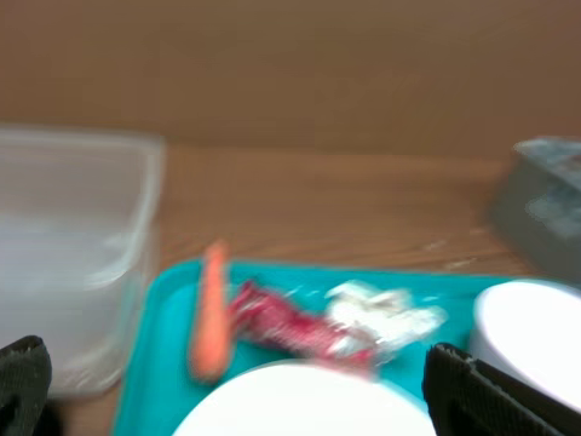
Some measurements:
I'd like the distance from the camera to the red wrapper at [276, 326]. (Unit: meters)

Approx. 0.295 m.

